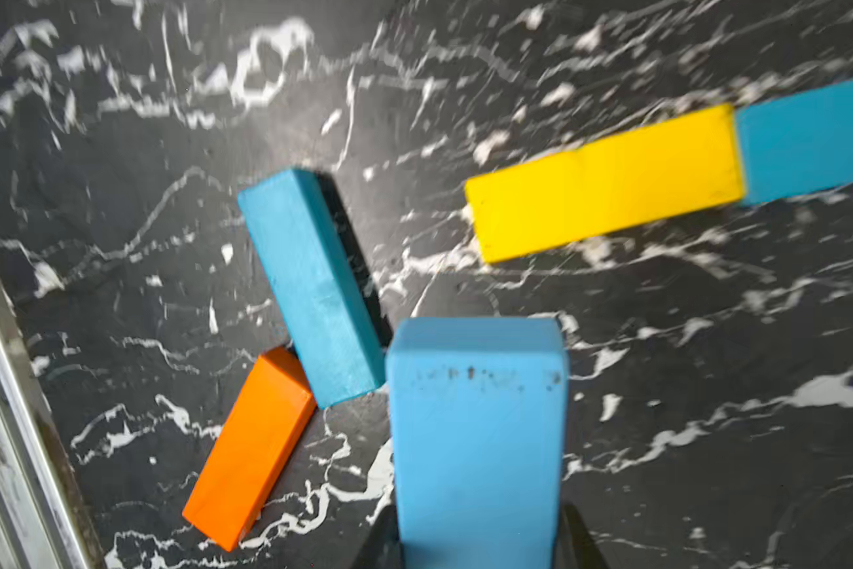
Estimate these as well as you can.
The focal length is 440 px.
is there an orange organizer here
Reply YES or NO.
NO.
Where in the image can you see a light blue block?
(476,442)
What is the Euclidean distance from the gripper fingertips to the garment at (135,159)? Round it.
Garment not found.
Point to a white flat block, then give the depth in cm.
No white flat block in this image.
